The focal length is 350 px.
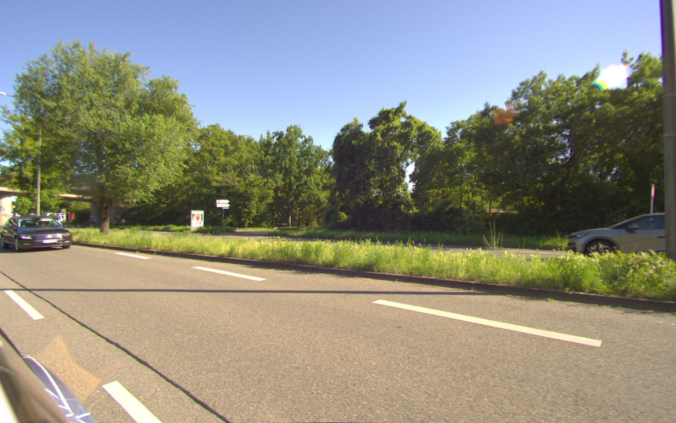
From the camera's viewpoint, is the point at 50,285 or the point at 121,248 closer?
the point at 50,285

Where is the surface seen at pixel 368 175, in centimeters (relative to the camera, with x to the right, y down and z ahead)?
(317, -299, 3138)

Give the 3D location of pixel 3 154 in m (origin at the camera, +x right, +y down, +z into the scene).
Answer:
(-29.30, -4.85, 31.28)

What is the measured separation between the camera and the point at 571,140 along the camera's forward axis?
22.1 meters

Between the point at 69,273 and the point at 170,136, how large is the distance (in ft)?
29.4

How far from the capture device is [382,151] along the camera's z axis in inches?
1197

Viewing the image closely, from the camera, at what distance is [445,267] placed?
25.1 feet

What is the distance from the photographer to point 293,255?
364 inches

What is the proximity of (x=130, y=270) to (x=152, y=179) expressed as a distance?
30.1ft

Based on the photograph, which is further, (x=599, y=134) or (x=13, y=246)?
(x=599, y=134)

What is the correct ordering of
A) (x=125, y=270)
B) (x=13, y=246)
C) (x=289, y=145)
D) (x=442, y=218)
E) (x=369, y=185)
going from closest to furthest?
(x=125, y=270) → (x=13, y=246) → (x=442, y=218) → (x=369, y=185) → (x=289, y=145)

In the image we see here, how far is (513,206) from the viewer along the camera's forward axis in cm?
2642

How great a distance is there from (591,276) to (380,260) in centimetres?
394

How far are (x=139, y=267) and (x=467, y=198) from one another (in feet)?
126

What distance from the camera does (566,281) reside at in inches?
242

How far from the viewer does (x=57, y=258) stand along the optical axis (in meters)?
13.0

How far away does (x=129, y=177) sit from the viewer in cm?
1640

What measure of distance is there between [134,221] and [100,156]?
5293 cm

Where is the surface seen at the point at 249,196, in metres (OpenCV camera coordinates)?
(-10.45, -1.68, 44.24)

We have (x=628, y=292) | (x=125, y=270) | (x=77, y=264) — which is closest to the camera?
(x=628, y=292)

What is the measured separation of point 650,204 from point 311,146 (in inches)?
1487

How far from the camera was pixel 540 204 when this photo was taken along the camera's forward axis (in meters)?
24.8

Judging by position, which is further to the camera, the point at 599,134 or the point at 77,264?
the point at 599,134
